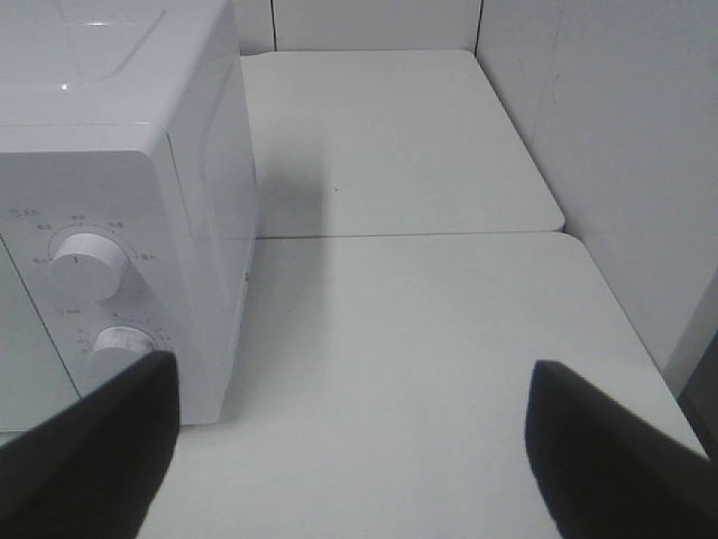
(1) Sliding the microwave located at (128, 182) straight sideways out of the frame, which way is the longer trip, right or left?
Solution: right
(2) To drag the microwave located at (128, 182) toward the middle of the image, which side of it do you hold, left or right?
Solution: right
